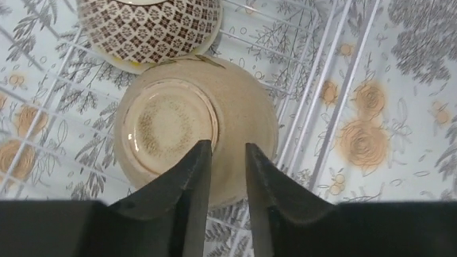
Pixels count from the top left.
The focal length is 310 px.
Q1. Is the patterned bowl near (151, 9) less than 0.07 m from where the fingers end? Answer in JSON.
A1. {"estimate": false}

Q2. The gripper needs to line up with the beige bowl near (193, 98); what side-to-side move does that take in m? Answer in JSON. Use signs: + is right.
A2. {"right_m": -0.020}

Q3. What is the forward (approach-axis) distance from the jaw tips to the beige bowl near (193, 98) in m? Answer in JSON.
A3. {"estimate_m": 0.038}

